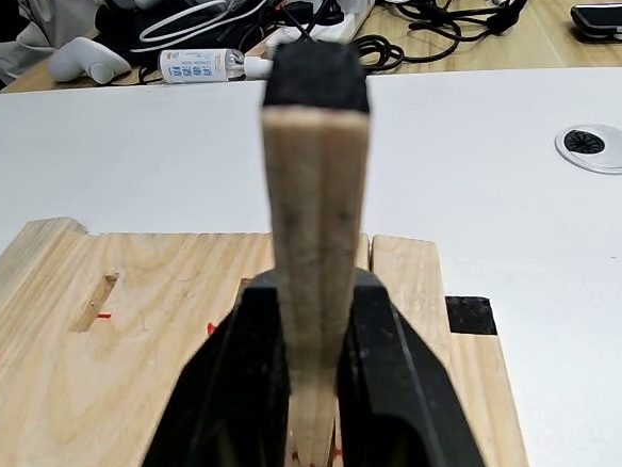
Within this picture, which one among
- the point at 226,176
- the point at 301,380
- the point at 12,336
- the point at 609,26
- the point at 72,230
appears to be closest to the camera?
the point at 301,380

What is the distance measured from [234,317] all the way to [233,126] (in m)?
0.293

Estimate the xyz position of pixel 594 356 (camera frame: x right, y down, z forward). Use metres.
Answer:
(0.135, 0.058, 0.149)

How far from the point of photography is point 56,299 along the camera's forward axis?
18.8 centimetres

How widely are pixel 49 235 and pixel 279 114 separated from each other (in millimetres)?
259

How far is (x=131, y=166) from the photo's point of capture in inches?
12.05

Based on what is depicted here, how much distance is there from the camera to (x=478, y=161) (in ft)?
0.807

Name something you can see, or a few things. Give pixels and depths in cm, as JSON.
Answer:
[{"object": "leg", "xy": [315, 179], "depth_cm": 4.4}]

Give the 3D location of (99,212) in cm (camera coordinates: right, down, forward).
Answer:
(-17.3, -1.7, 27.0)

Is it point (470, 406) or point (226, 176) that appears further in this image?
point (226, 176)

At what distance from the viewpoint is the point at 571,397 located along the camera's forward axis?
139mm

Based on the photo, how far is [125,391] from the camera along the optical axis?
14.5cm

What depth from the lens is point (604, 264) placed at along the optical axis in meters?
0.178

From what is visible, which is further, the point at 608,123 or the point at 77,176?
the point at 77,176

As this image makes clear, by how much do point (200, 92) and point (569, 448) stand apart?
429mm

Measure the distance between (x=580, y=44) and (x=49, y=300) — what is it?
0.534 metres

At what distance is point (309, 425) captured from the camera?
0.086 metres

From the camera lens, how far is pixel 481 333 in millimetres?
149
